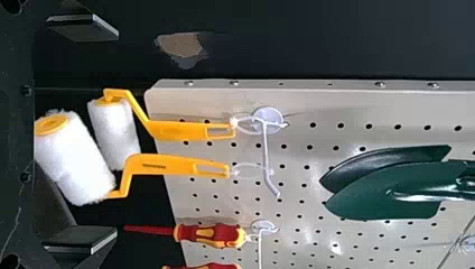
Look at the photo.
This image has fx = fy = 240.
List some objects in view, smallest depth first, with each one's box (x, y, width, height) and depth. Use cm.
- green garden trowel: [326, 160, 149, 60], 17.6 cm
- green garden trowel: [319, 145, 131, 48], 19.1 cm
- white metal pegboard: [146, 80, 329, 189], 25.9 cm
- white pegboard hook: [230, 106, 59, 91], 26.2 cm
- red yellow screwdriver: [124, 223, 124, 26], 32.8 cm
- white pegboard hook: [248, 220, 31, 49], 35.3 cm

